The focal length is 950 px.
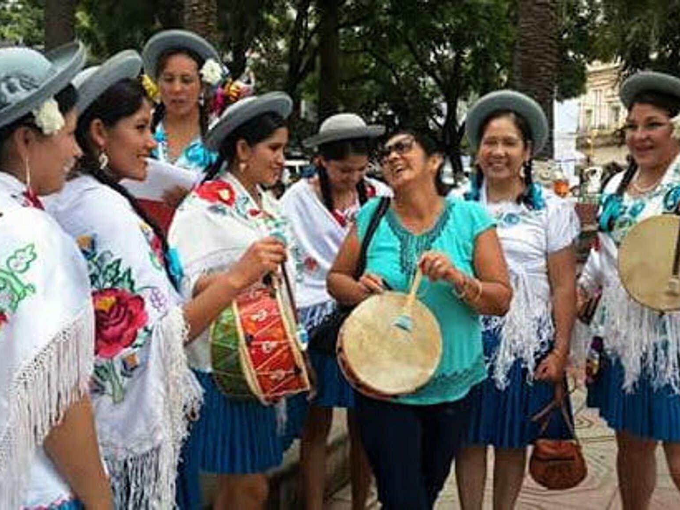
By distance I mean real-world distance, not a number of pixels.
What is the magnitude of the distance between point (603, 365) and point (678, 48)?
1815 centimetres

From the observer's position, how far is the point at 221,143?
3.37 meters

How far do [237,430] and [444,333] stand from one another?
0.78m

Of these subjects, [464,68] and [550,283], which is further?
[464,68]

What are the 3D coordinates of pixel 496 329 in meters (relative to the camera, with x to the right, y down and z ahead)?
(0.62, 0.29, 3.80)

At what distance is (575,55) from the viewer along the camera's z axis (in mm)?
27784

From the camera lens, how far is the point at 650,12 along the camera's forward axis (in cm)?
1670

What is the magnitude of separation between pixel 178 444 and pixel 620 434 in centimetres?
208

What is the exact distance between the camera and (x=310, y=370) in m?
3.16

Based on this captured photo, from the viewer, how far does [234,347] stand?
118 inches

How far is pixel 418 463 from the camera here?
325 cm

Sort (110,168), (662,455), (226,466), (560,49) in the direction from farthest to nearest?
(560,49) → (662,455) → (226,466) → (110,168)

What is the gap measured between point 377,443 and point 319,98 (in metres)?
16.2

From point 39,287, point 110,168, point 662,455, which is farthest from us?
point 662,455

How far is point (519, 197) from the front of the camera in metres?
3.86

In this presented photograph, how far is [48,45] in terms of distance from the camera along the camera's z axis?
1195 centimetres

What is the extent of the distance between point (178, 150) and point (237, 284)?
68.0 inches

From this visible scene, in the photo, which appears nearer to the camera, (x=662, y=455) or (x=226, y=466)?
(x=226, y=466)

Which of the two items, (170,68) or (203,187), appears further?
(170,68)

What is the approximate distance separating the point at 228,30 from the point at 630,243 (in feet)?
54.1

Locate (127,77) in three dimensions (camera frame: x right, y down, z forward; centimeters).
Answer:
(-56, -47, 250)

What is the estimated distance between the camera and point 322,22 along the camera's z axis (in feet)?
66.0

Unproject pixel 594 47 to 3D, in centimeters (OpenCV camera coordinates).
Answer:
(637, -518, 2395)
